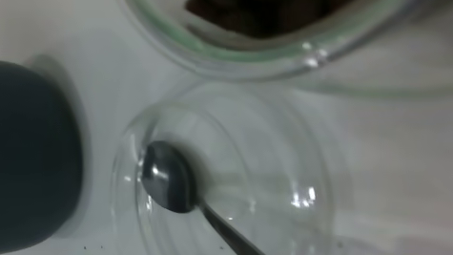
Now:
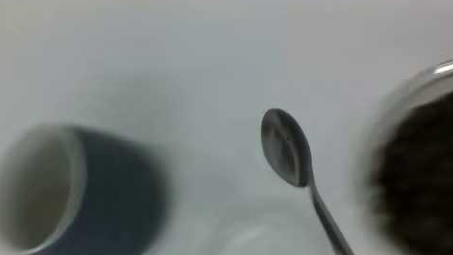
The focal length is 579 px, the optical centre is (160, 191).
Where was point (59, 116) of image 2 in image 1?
out of view
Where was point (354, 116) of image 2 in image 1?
out of view
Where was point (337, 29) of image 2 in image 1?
out of view
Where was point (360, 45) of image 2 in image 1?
out of view
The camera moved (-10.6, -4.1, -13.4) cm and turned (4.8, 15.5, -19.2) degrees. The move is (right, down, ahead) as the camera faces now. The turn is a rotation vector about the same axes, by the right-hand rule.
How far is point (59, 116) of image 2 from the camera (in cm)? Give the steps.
Same point in image 1: out of view, so can't triangulate
Depth by eye ~ 47.2 cm
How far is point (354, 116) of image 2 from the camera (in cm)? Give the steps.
Same point in image 1: out of view, so can't triangulate
Depth by eye ~ 32.8 cm
